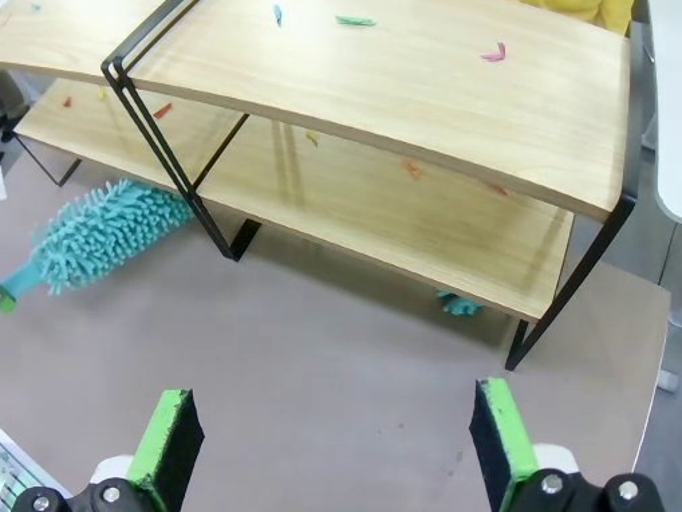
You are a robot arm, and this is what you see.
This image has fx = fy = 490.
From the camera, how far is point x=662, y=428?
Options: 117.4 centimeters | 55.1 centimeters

117.4 centimeters

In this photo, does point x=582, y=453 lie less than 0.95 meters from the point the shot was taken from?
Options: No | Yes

Yes

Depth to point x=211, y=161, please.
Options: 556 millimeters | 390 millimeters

556 millimeters

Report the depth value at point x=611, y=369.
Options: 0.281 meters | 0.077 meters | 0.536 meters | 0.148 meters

0.536 meters

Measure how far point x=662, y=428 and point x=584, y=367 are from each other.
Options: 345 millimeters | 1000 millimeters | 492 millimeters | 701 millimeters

1000 millimeters

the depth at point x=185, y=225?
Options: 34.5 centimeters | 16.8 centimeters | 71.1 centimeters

71.1 centimeters

